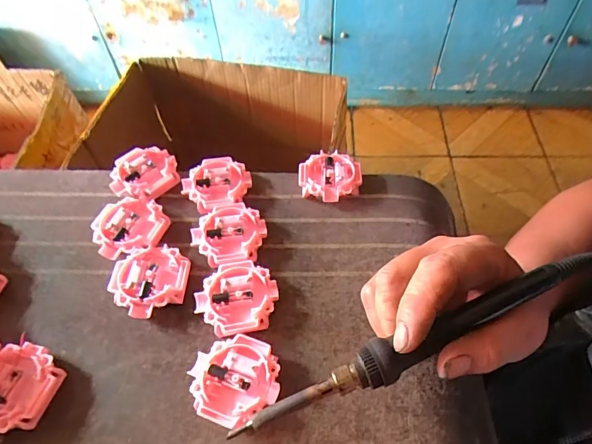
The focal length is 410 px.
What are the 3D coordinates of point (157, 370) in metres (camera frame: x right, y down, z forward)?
(-0.089, 0.097, 0.275)

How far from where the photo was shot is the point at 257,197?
13.99 inches

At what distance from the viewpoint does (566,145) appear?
128.9 cm

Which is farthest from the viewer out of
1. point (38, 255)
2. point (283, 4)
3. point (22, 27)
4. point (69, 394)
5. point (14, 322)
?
point (22, 27)

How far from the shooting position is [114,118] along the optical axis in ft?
2.875

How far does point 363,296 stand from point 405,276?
0.032 metres

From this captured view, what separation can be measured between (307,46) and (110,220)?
1.075 metres

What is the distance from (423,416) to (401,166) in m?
1.106

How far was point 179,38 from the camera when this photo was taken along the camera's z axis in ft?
4.047

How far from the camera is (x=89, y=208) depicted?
36.0 cm

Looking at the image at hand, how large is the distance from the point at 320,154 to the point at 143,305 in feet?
0.607

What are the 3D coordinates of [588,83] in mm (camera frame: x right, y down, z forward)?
(982, -464, 1319)

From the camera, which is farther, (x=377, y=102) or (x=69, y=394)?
(x=377, y=102)

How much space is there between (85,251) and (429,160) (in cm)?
112.8

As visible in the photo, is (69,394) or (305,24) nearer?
(69,394)

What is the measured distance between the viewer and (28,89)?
791 mm

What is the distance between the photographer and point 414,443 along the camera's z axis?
0.238 meters

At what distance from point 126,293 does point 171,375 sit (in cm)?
6.5

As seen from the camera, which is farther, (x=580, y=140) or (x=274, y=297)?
(x=580, y=140)

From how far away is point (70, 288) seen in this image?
0.318 meters

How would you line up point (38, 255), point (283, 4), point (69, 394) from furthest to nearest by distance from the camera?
point (283, 4)
point (38, 255)
point (69, 394)

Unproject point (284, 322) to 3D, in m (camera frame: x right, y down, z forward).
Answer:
(-0.007, 0.070, 0.287)

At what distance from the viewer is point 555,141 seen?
1294mm
